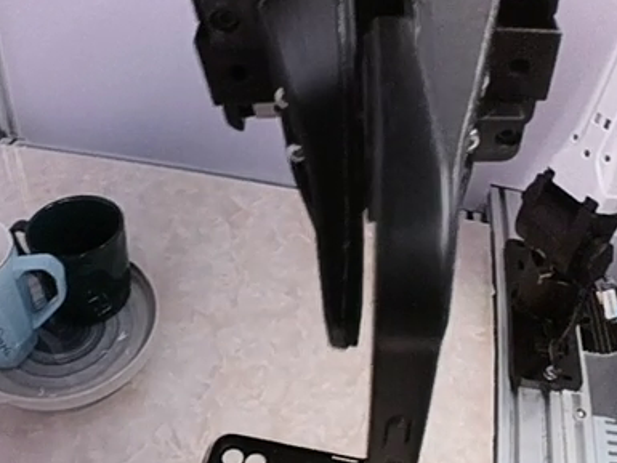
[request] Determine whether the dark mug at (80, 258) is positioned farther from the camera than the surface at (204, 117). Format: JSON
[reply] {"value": false}
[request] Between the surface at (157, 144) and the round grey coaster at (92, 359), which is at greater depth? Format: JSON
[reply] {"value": "surface at (157, 144)"}
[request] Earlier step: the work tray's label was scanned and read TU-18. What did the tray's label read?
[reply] The work tray's label read TU-18.
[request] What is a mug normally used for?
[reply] A mug is normally used for drinking hot drinks such as coffee or tea.
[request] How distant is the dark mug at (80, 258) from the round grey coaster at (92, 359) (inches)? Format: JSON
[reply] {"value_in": 3.6}
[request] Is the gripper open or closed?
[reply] The gripper looks nearly closed, with only a narrow gap between its fingers.
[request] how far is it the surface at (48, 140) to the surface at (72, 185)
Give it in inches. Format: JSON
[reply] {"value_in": 8.7}
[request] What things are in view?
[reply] In view are a light blue mug, a dark mug, a round grey dish, a pale tabletop, black gripper fingers, a black piece with round holes, and a metal rail with black parts on it.
